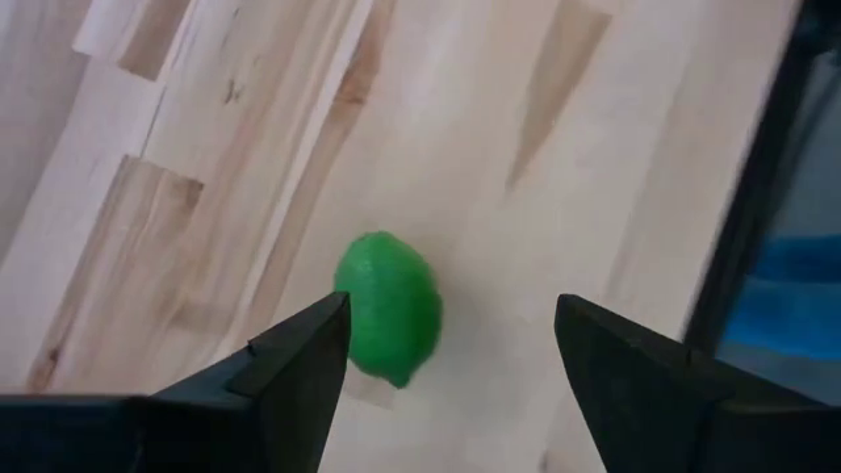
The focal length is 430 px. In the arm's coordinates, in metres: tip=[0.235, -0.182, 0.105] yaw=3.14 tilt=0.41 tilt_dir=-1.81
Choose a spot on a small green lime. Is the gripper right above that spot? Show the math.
Small green lime: at (388, 309)
Spot straight below the gripper: (431, 293)
Error right in the picture ~ -0.019 m
Error up in the picture ~ -0.005 m
Picture right, in the arm's axes = (cos(yaw), sin(yaw)) = (cos(3.14), sin(3.14)) = (-1.000, 0.002)
Picture up, in the arm's axes = (-sin(yaw), cos(yaw)) = (-0.002, -1.000)
Move = error right * picture right + error up * picture up = -0.019 * (-1.000, 0.002) + (-0.005) * (-0.002, -1.000) = (0.019, 0.005) m
New position = tip + move = (0.235, -0.182) + (0.019, 0.005) = (0.254, -0.177) m
Distance to move = sqrt(0.019**2 + 0.005**2) = 0.01965 m
Lined up (within 0.02 m)? 0.01965 < 0.02, so yes
